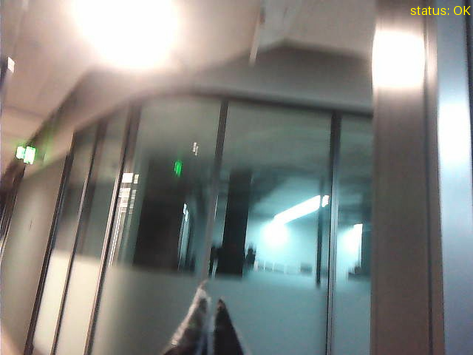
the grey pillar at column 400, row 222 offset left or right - 13cm right
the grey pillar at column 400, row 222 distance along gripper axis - 15cm
